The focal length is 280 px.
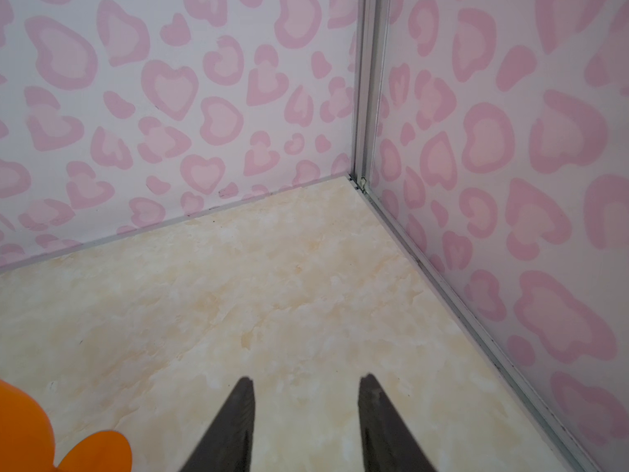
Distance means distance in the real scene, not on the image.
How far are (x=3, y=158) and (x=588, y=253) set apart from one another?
2.248 ft

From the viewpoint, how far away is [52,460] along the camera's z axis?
0.625 ft

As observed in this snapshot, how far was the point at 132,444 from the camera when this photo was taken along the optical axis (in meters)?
0.264

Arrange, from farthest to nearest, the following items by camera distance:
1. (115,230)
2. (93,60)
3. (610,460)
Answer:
(115,230), (93,60), (610,460)

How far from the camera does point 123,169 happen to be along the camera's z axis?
426mm

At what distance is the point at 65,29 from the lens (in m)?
0.313

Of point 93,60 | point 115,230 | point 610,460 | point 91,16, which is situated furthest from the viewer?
point 115,230

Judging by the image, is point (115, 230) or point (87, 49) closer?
point (87, 49)

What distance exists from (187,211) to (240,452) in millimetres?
497

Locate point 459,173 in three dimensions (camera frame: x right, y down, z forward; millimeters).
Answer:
(183, -74, 359)

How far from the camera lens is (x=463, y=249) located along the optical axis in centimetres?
38.6

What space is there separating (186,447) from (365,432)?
0.262 meters

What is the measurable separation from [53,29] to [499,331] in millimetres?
637

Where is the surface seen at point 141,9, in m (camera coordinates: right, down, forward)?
(-0.210, -0.257, 0.325)

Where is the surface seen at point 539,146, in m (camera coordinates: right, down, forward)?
(0.206, -0.077, 0.263)

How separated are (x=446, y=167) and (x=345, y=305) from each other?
0.715ft

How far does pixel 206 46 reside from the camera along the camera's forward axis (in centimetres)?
36.9

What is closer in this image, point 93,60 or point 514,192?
point 514,192

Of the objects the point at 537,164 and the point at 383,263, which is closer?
the point at 537,164

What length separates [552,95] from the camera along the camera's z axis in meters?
0.244

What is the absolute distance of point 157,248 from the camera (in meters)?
0.435

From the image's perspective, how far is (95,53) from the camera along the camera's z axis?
33.3cm

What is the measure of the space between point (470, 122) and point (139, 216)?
52.3 cm
